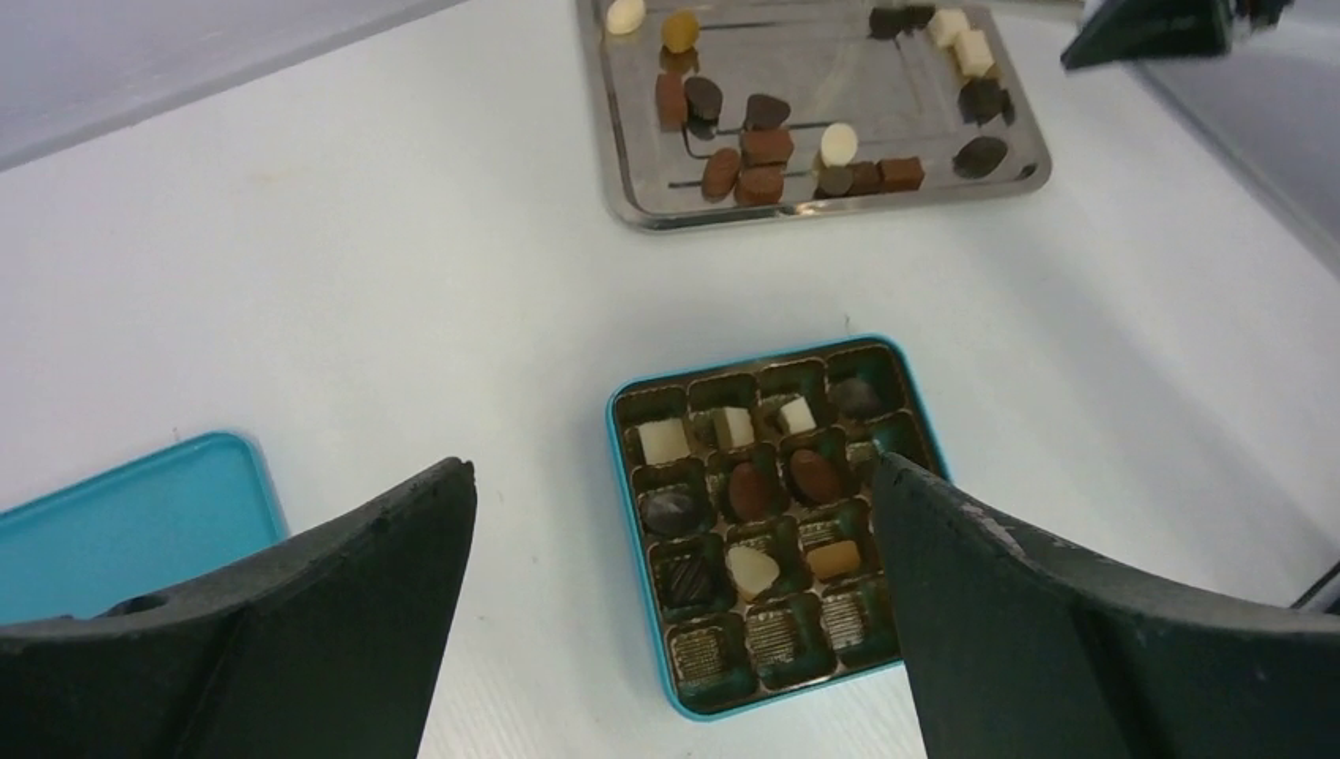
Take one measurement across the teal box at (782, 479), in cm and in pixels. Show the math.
Actual size: about 18.1 cm
Opposite edges: (756, 355), (825, 684)
Size in pixels = sqrt((825 - 756)^2 + (684 - 355)^2) = 336 px
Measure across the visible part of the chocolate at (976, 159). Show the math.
Actual size: about 3.7 cm
Opposite edges: (961, 176), (997, 139)
Size in pixels = sqrt((997 - 961)^2 + (176 - 139)^2) = 52 px
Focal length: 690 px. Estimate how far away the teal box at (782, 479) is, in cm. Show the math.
Depth = focal length * actual size / size in pixels = 690 * 18.1 / 336 = 37.2 cm
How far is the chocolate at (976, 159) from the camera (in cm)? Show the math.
Depth = focal length * actual size / size in pixels = 690 * 3.7 / 52 = 49.1 cm
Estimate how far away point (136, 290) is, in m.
0.441
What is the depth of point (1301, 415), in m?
0.482
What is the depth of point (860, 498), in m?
0.403
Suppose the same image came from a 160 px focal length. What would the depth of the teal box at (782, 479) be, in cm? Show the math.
Depth = focal length * actual size / size in pixels = 160 * 18.1 / 336 = 8.6 cm
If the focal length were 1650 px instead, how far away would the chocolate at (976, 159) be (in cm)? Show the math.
Depth = focal length * actual size / size in pixels = 1650 * 3.7 / 52 = 117.4 cm
